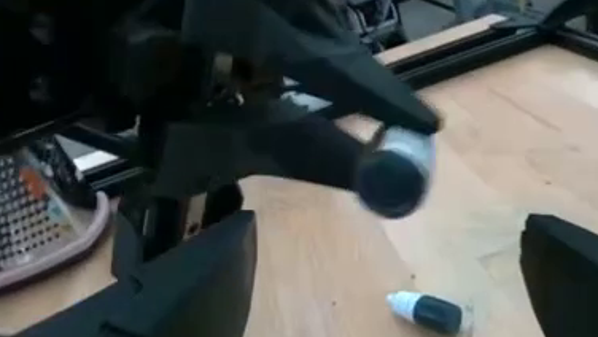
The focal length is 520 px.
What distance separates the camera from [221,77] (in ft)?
0.577

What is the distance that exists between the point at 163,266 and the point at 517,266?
300 millimetres

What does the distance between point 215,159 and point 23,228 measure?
16.02 inches

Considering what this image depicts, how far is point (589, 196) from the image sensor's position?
1.183 feet

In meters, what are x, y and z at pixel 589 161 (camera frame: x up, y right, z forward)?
(0.006, 0.231, 0.394)

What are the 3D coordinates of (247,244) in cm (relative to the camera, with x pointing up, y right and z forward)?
(-1.4, -0.9, 9.8)

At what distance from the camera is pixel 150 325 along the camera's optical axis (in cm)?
6.4

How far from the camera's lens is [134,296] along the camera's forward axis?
0.071m

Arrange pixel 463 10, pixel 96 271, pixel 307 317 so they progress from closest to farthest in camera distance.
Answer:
pixel 307 317
pixel 96 271
pixel 463 10

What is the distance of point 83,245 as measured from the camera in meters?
0.507

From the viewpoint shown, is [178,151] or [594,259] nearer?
[594,259]

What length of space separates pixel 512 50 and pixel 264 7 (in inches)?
21.64

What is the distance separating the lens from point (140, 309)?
0.222 feet

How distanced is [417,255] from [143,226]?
0.233 meters

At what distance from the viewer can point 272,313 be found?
0.368 meters

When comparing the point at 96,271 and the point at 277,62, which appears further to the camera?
the point at 96,271

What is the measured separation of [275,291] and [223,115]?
0.244 metres

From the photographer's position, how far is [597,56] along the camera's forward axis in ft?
1.749

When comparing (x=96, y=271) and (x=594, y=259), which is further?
(x=96, y=271)

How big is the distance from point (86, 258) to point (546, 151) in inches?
17.11

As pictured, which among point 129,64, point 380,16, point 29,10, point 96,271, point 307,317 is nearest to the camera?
point 29,10

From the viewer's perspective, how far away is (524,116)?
1.584ft

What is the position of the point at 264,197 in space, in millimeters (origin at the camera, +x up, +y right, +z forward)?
(-28, -32, 511)
